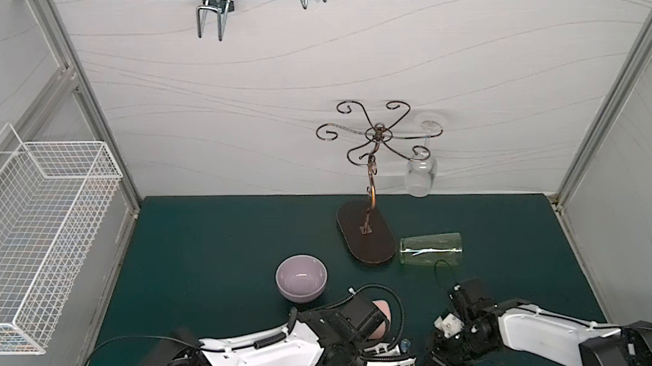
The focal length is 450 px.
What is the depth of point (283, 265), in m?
1.018
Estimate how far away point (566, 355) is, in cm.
56.8
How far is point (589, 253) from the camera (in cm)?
118.2
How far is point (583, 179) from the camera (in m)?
1.188
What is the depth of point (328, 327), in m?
0.659
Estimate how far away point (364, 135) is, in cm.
92.2
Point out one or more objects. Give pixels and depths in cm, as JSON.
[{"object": "copper wine glass stand", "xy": [364, 224], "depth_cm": 113.5}, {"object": "clear hanging wine glass", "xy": [422, 172], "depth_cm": 101.3}]
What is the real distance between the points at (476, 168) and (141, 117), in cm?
84.2
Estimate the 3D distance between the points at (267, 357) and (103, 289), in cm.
75.1
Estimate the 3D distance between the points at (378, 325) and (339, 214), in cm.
50.4
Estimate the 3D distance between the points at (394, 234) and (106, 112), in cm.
75.1
